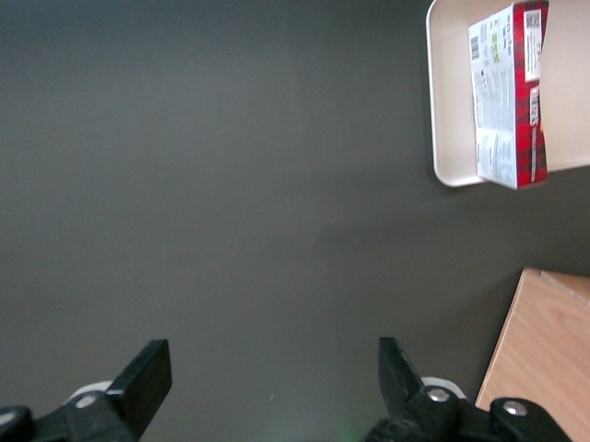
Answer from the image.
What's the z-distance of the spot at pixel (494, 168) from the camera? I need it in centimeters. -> Looks like 49.8 cm.
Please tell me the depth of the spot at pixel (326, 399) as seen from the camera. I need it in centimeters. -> The spot at pixel (326, 399) sits about 65.2 cm away.
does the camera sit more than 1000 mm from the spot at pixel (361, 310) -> no
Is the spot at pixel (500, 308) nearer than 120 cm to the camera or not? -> yes
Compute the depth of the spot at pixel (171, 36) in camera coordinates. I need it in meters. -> That's 0.483 m.
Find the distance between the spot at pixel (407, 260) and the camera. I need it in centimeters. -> Depth: 57.6 cm.
